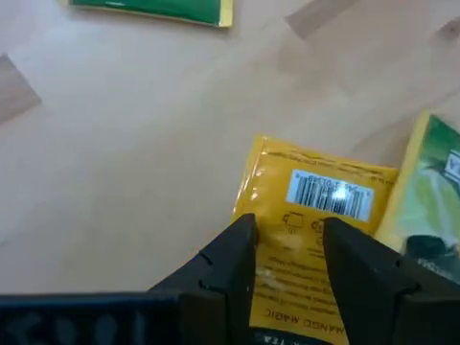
- To put the green sachet at pixel x=457, y=207 on the opposite side of the barcode at pixel x=323, y=195 in the camera's view, should it be moved right or left?
- left
- Starting from the middle of the photo, should the arm slide left or right to avoid the green sachet at pixel x=457, y=207?
- left
